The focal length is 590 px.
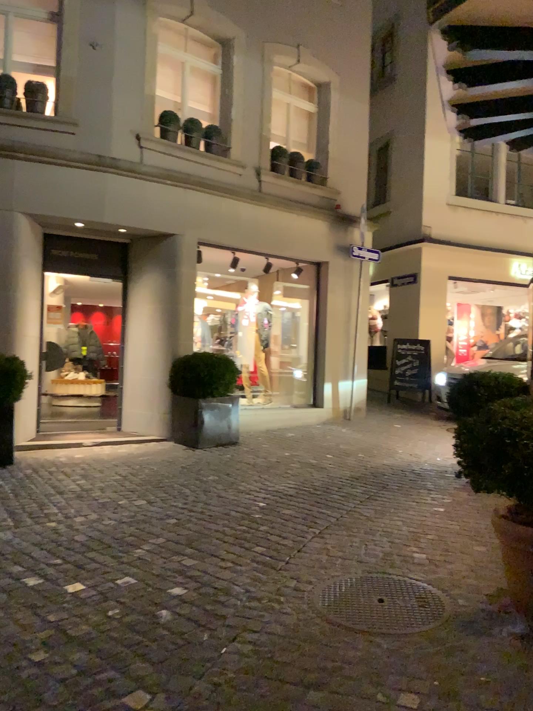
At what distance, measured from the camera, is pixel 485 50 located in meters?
3.41

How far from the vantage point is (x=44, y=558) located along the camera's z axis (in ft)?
11.1

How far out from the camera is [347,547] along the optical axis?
3670 mm

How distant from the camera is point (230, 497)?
4734 millimetres

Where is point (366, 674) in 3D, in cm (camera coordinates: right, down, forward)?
(39, 127, 229)

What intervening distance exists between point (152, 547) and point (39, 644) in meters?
1.16

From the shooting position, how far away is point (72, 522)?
4.01 meters

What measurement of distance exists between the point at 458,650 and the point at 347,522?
1.67 metres

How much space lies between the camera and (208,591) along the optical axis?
3014 mm

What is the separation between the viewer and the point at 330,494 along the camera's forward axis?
15.9 feet

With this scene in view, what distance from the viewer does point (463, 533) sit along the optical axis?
393 centimetres

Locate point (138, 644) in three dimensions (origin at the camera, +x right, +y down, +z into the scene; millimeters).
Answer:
(-538, 1260, 2504)

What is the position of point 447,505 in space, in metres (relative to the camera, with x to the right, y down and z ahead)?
(1.39, 1.21, 4.52)

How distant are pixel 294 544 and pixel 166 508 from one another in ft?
3.76

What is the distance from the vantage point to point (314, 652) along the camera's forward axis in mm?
2463
